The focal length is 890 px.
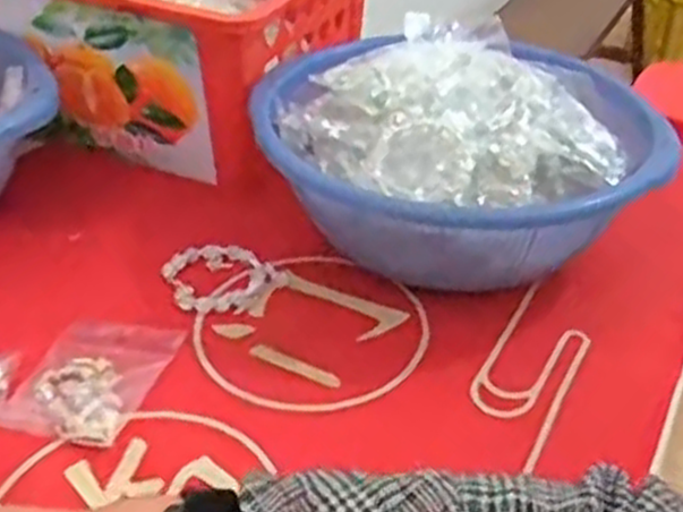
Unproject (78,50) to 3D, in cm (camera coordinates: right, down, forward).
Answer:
(-18.4, -14.5, 64.1)

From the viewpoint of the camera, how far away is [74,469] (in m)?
0.452

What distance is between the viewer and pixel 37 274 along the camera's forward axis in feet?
1.901

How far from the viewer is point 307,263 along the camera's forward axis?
59.5 cm

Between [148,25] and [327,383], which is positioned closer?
[327,383]

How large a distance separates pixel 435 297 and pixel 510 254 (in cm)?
7.3

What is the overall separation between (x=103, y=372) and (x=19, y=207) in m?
0.193

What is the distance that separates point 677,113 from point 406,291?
1123mm

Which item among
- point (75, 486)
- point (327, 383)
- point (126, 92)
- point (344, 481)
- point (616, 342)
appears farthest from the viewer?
point (126, 92)

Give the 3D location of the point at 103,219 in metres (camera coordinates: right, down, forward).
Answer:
(-0.166, -0.026, 0.642)

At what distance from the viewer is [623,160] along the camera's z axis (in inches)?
21.92

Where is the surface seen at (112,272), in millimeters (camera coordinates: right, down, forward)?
(-146, 10, 584)

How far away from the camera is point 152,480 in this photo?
448mm

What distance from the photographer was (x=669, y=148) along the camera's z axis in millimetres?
553

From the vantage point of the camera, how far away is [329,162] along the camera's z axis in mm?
541

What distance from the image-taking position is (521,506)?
1.094 ft

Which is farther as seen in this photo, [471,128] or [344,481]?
[471,128]

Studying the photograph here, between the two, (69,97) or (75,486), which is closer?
(75,486)

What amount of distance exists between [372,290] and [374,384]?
0.087 m

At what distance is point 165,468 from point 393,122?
0.231 m

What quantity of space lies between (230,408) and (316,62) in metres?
0.246

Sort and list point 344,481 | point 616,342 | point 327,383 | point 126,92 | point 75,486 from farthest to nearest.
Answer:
point 126,92
point 616,342
point 327,383
point 75,486
point 344,481

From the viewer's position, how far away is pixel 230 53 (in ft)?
1.932
